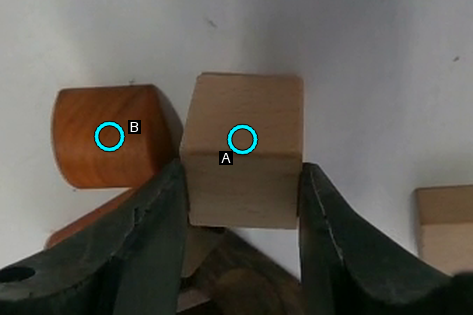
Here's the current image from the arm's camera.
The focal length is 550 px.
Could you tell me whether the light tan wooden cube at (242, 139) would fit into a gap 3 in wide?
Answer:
yes
